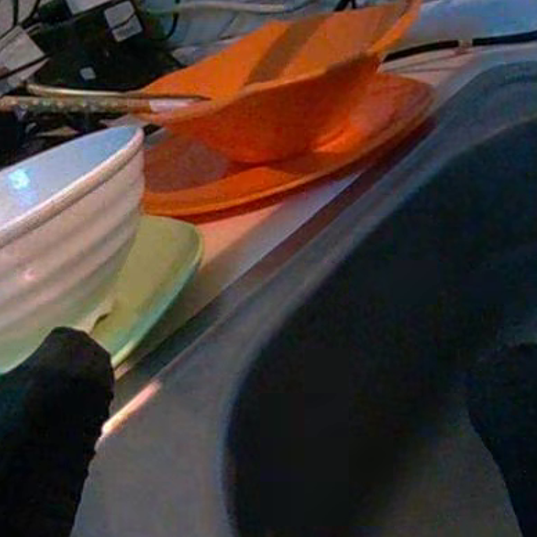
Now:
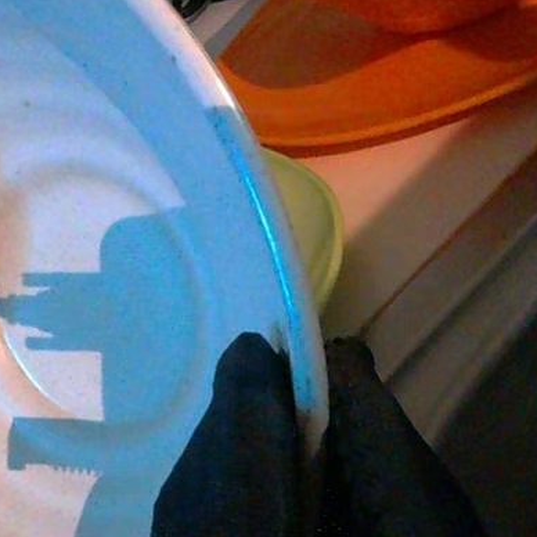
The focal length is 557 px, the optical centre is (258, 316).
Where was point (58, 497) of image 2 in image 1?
hidden
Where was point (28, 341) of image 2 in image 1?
hidden
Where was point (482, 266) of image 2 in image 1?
[287, 263]
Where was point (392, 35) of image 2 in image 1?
[238, 165]
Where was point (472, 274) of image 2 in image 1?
[282, 267]
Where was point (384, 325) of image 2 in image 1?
[229, 293]
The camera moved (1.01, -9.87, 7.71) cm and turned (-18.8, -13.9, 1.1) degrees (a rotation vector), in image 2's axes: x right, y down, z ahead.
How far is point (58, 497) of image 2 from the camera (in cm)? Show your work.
In image 1: hidden, so can't triangulate
Depth: about 14.6 cm
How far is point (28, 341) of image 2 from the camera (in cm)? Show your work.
In image 1: hidden, so can't triangulate
Depth: about 14.6 cm
